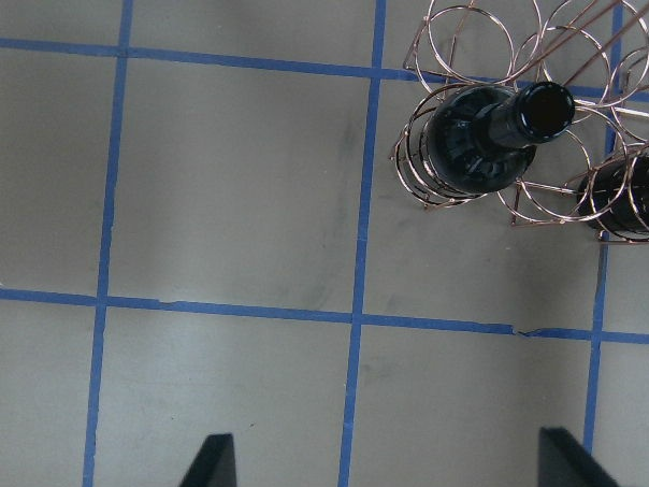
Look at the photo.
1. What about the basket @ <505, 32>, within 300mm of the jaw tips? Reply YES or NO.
NO.
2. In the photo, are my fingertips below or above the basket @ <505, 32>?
Below.
